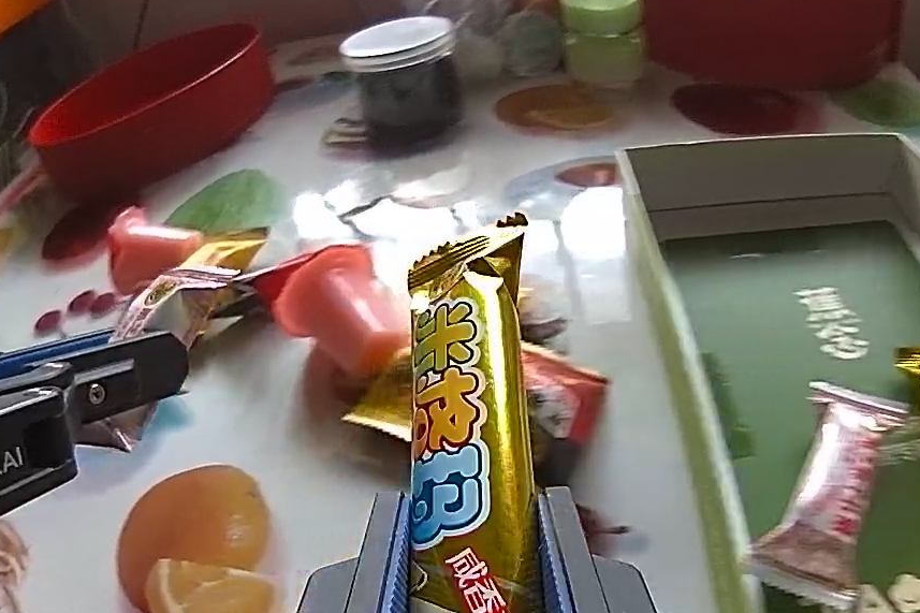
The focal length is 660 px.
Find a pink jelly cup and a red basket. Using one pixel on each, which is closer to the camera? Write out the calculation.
Pink jelly cup: at (334, 303), depth ≈ 24.5 cm
Red basket: at (178, 100), depth ≈ 40.5 cm
Depths: 24.5 < 40.5
Closer to the camera: pink jelly cup
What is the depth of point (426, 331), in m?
0.14
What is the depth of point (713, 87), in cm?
39.2
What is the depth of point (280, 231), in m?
0.35
